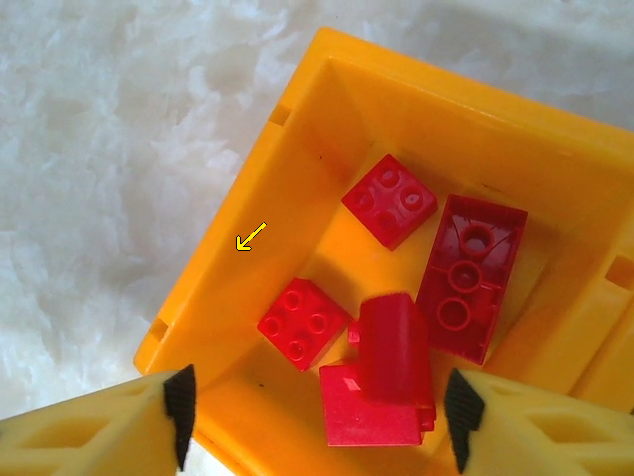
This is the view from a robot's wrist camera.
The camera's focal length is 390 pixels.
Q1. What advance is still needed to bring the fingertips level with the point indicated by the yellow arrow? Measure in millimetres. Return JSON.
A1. {"result_mm": 63}

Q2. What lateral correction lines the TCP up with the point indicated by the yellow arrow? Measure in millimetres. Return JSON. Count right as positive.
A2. {"right_mm": -30}

